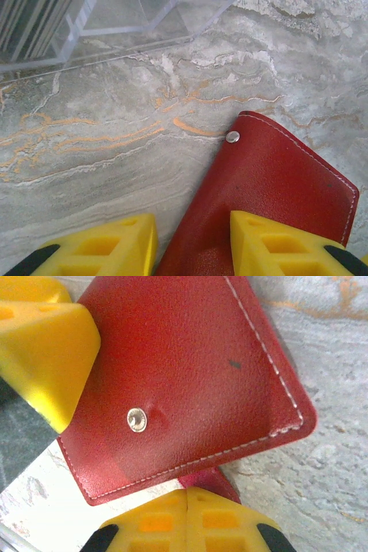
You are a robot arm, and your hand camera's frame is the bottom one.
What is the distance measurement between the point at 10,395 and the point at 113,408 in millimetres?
35

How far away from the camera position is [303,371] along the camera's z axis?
6.6cm

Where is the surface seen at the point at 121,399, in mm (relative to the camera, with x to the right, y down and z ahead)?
(-24, -5, 86)

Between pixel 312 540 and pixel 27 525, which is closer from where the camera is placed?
pixel 312 540

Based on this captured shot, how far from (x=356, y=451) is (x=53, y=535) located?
8.78 inches

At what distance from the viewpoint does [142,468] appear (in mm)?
88

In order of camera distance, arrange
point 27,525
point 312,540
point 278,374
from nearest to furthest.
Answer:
point 278,374 → point 312,540 → point 27,525

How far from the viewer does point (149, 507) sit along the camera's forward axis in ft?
0.25

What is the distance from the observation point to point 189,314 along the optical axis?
66mm

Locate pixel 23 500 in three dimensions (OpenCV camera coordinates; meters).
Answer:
(-0.144, 0.077, 0.199)

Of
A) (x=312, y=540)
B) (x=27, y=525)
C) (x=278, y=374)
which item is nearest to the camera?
(x=278, y=374)

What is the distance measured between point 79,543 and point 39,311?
170mm

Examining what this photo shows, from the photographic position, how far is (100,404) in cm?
9.2

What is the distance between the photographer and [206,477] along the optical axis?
8.6 cm

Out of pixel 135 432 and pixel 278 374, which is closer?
pixel 278 374

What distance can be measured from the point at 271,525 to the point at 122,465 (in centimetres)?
6.0

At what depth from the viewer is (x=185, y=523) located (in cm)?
6.4

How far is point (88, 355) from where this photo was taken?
0.256 feet

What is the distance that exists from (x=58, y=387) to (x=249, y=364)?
0.185 feet

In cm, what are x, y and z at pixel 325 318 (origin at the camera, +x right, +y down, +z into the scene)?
(3.8, -2.6, 6.0)

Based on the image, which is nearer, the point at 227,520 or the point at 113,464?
the point at 227,520

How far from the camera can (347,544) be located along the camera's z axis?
74 mm

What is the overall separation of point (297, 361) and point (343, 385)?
1.4cm
